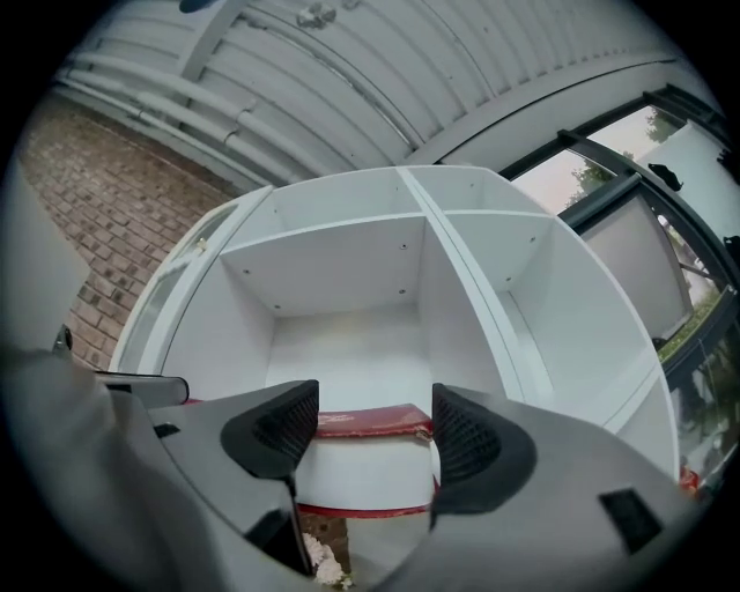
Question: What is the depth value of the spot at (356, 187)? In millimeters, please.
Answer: 515 mm

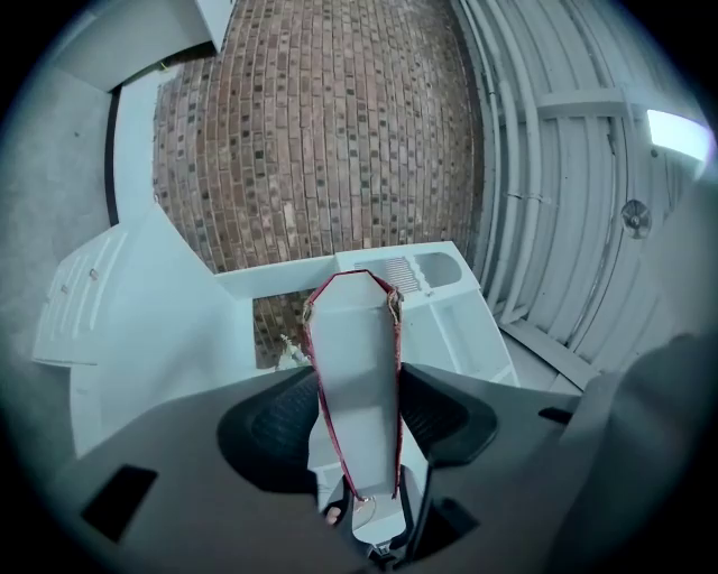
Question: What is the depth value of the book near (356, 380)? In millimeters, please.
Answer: 85 mm

